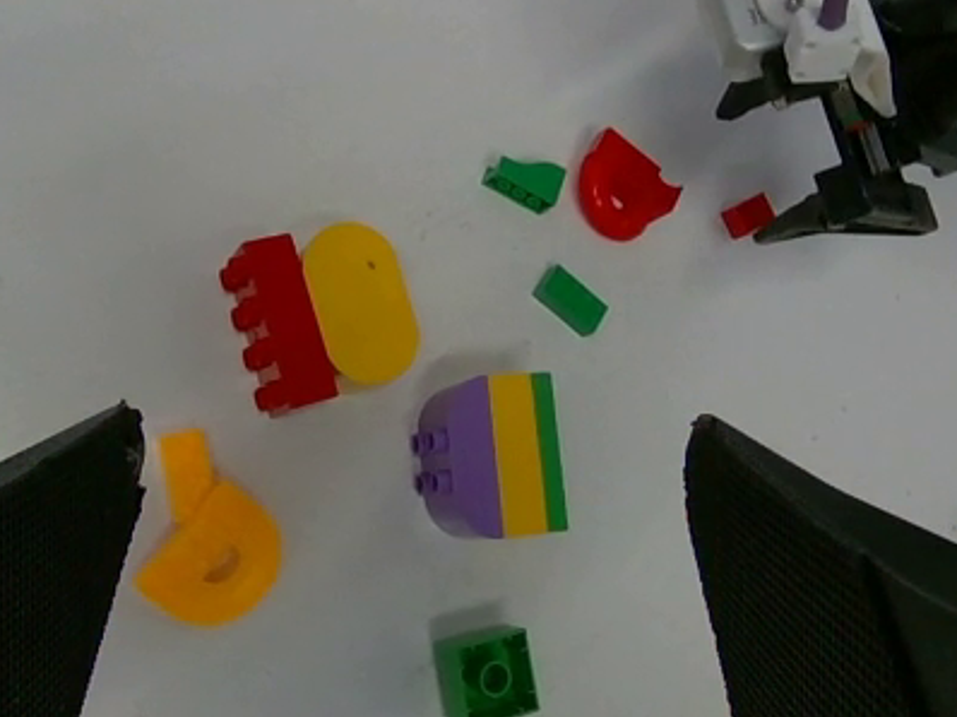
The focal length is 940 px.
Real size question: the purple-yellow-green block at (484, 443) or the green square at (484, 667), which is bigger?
The purple-yellow-green block
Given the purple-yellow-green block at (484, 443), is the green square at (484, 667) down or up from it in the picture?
Down
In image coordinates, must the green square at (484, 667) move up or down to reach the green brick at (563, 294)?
Up
